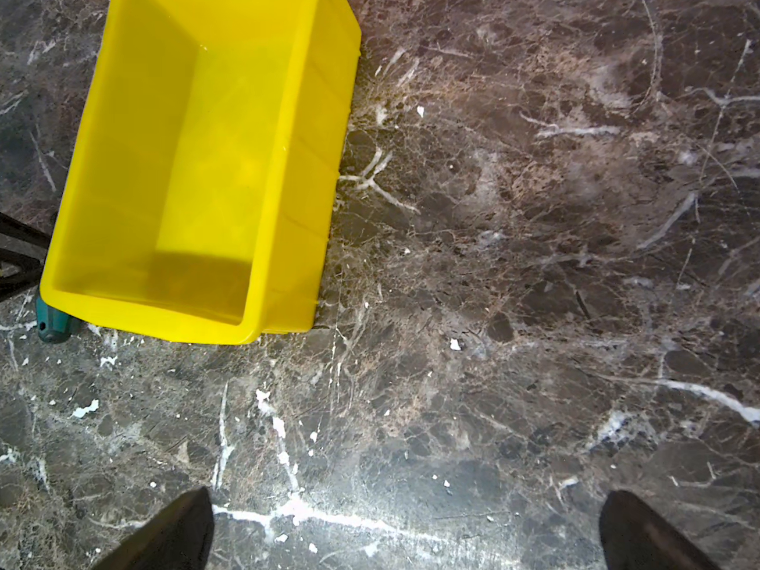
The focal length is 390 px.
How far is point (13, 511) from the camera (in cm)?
34.8
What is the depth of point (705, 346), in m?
0.208
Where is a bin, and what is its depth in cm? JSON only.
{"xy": [188, 253], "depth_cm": 31.5}
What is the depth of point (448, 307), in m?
0.254
